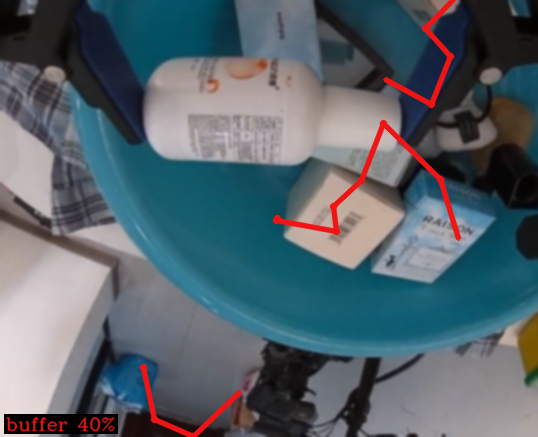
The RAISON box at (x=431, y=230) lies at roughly 185 millimeters from the camera.
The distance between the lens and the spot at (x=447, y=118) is 175 millimeters.
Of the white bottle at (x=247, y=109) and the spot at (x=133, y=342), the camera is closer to the white bottle at (x=247, y=109).
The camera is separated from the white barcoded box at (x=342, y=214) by 192 millimeters.
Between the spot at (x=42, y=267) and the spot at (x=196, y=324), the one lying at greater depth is the spot at (x=196, y=324).
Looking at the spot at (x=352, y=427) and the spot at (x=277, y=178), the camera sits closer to the spot at (x=277, y=178).
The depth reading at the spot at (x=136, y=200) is 156 millimeters.
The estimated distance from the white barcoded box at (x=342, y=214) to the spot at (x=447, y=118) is 95 millimeters.
